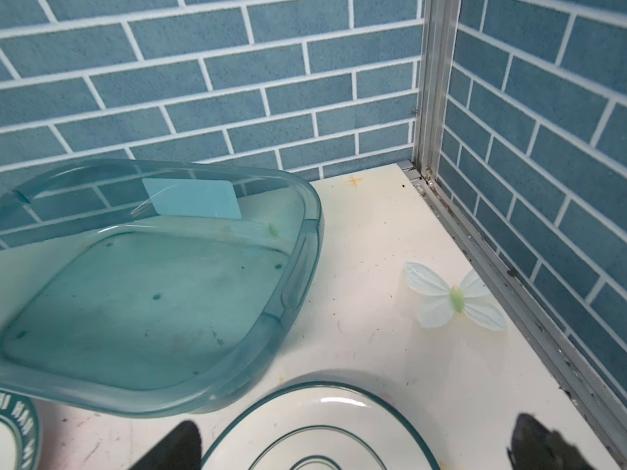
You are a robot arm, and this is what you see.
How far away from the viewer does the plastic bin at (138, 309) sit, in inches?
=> 14.1
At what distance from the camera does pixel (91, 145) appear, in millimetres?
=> 450
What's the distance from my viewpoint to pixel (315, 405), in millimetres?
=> 256
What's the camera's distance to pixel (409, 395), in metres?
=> 0.255
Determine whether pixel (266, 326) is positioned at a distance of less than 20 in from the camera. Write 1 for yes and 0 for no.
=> 1
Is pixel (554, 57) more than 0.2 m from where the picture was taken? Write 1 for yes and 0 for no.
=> 1
